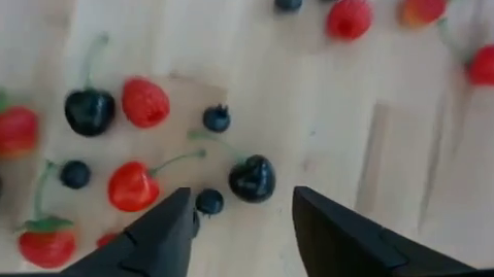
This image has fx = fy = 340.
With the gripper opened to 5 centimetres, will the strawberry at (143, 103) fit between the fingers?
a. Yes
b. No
a.

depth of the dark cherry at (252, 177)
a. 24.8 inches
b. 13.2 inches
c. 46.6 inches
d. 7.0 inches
d.

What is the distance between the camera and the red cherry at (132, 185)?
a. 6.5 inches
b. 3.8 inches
a.

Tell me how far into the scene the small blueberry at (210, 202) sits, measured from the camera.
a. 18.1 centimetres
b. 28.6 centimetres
a.

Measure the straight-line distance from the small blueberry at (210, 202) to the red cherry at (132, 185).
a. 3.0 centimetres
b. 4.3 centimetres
b.

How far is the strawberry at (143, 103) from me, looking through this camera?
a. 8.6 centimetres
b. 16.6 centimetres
b.

